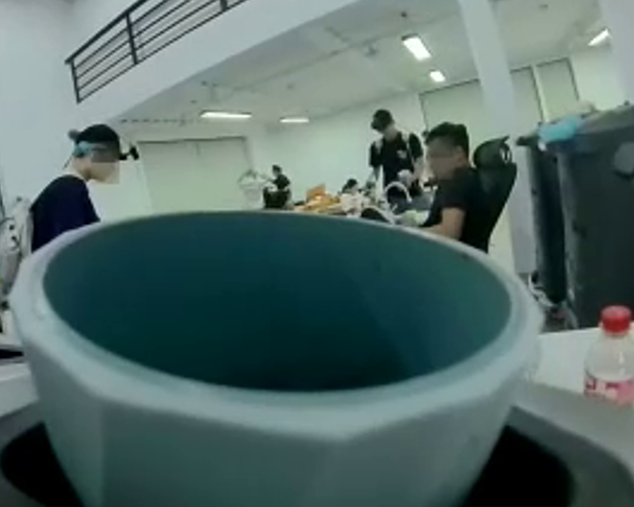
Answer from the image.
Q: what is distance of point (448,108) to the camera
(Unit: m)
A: Its depth is about 6.10 m.
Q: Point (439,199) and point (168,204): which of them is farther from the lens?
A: Point (168,204) is the more distant one.
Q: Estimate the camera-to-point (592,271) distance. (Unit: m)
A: Around 1.12 m.
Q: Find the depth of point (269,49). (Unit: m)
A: It's 3.26 m away.
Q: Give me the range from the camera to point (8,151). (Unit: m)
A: 3.83 m or so.
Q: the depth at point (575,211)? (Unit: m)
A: Looks like 1.16 m.
